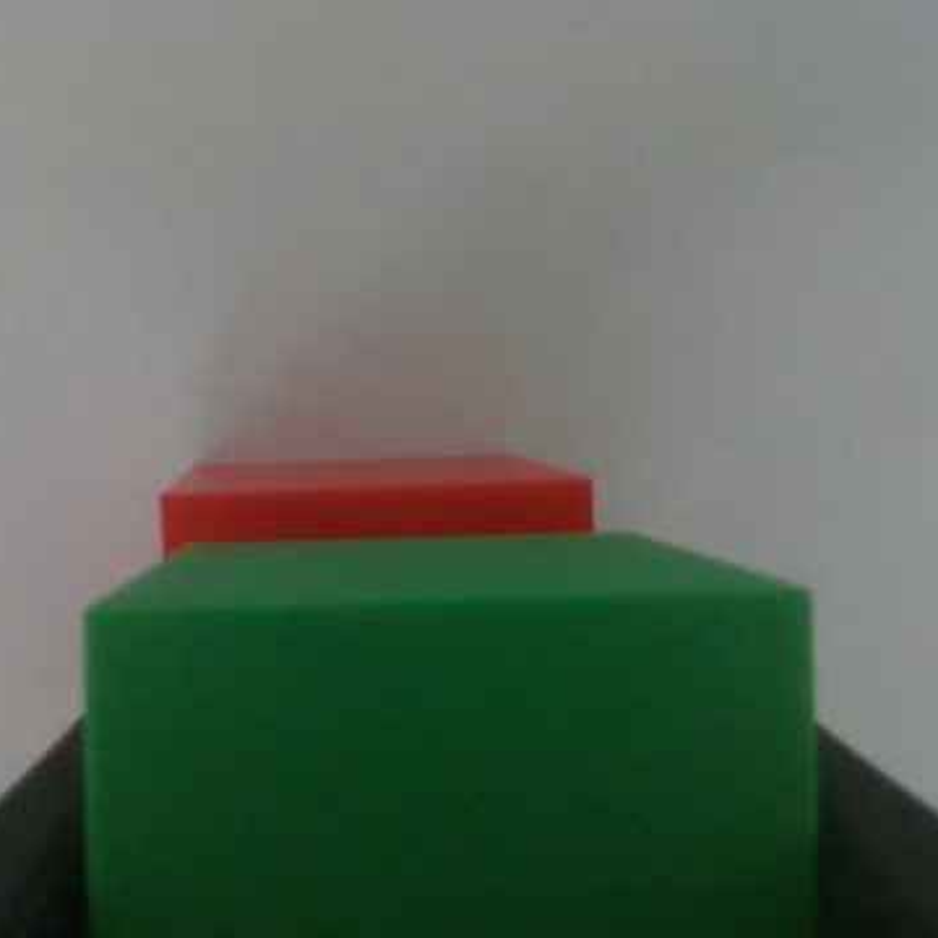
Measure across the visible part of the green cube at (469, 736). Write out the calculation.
Real size ≈ 5.6 cm
Edges: (87, 736), (814, 736)
Size in the image = 814 - 87 = 727 px
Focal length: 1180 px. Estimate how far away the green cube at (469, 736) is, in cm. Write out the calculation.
Depth = focal length * real size / size in the image = 1180 * 5.6 / 727 = 9.1 cm
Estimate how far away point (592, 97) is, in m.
0.19
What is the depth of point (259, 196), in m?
0.19
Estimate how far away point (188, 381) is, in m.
0.18
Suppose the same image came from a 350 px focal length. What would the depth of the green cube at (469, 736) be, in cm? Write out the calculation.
Depth = focal length * real size / size in the image = 350 * 5.6 / 727 = 2.7 cm
